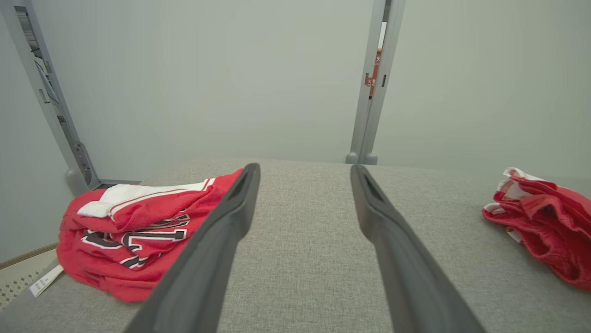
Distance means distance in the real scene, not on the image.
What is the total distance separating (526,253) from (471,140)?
596 millimetres

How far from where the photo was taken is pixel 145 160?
2.617 feet

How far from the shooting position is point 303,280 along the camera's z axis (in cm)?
21.7

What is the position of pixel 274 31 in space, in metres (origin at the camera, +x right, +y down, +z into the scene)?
(-0.058, -0.348, 0.606)

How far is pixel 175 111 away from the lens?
0.714m

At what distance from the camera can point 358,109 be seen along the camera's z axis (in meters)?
0.698

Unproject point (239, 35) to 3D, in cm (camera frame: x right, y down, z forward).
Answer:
(-15.6, -34.0, 61.3)

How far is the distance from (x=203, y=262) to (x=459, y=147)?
89.0 cm

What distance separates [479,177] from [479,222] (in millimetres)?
174

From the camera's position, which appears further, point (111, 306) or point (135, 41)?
point (135, 41)

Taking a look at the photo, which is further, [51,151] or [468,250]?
[51,151]

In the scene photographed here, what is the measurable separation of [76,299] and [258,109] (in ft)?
1.938

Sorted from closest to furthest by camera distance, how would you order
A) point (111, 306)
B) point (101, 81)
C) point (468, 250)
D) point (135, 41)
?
point (111, 306), point (468, 250), point (135, 41), point (101, 81)

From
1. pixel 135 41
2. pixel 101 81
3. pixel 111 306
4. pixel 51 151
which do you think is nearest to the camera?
pixel 111 306

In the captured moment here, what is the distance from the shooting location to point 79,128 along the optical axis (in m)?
0.747

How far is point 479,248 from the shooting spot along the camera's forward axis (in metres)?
0.254

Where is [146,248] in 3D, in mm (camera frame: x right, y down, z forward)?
(-143, 85, 210)

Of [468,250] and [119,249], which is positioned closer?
[119,249]

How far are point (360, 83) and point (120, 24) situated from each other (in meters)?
0.701

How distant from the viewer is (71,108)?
0.714 meters

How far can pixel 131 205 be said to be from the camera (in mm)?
220

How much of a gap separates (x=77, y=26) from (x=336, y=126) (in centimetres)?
81.3

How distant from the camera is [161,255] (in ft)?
0.724
